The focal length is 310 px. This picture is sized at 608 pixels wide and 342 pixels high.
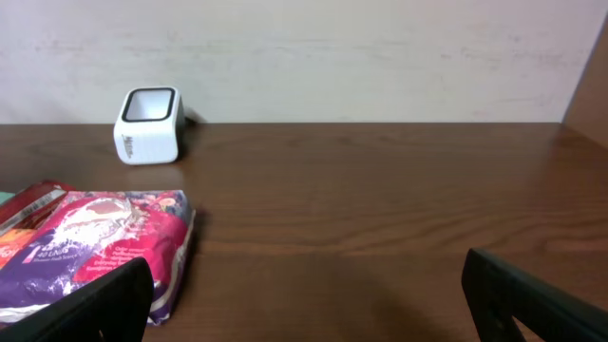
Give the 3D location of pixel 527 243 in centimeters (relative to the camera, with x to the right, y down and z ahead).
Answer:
(24.8, 8.1, 33.3)

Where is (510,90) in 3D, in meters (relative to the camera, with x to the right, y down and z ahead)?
(0.405, -0.153, 0.591)

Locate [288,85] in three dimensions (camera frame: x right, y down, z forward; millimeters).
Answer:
(-24, -158, 577)

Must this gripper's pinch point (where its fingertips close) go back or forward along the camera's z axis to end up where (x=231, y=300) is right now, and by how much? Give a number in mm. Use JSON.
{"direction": "forward", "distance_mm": 178}

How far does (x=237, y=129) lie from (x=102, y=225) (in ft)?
1.157

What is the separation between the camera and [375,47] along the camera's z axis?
546 millimetres

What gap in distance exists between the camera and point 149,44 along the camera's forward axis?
0.535 meters

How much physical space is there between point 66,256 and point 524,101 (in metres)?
0.751

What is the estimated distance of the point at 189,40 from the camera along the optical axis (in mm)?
533

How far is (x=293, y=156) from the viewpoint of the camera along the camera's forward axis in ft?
1.638

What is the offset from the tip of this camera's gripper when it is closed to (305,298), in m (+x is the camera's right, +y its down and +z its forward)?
(0.004, 0.081, 0.180)

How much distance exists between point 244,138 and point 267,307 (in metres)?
0.344

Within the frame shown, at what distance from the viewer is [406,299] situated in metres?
0.274

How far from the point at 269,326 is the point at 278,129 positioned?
0.393 m

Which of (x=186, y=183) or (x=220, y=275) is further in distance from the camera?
(x=186, y=183)

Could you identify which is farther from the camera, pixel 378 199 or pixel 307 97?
pixel 307 97

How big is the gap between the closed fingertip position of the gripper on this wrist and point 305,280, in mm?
210

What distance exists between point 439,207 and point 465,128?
11.25 inches

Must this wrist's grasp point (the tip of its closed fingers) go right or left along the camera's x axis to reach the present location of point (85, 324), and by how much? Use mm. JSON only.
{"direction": "left", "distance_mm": 47}

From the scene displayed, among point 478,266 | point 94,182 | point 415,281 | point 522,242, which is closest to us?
point 478,266

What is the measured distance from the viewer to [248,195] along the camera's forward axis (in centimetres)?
40.7

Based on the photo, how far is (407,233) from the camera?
1.139 ft

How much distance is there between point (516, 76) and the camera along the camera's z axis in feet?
1.893

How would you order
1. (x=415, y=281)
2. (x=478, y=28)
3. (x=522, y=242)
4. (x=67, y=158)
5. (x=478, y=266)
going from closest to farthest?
1. (x=478, y=266)
2. (x=415, y=281)
3. (x=522, y=242)
4. (x=67, y=158)
5. (x=478, y=28)

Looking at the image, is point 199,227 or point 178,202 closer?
point 178,202

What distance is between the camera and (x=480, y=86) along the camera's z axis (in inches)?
23.07

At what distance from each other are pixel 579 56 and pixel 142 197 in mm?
756
